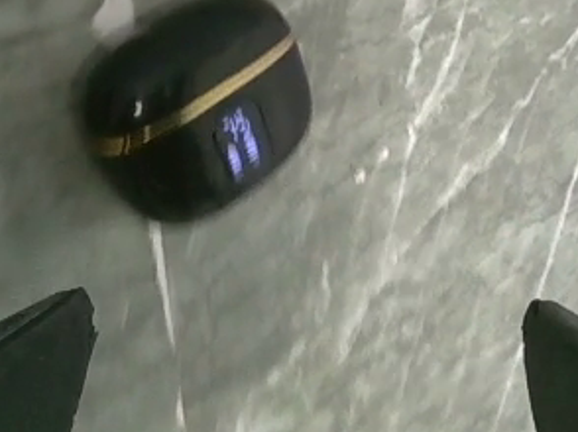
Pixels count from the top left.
What's the camera depth reading for the black charging case?
[a] 23.9 centimeters
[b] 15.7 centimeters
b
What's the black charging case's width?
[a] 5.1 centimeters
[b] 1.2 centimeters
[c] 2.5 centimeters
[d] 0.6 centimeters
a
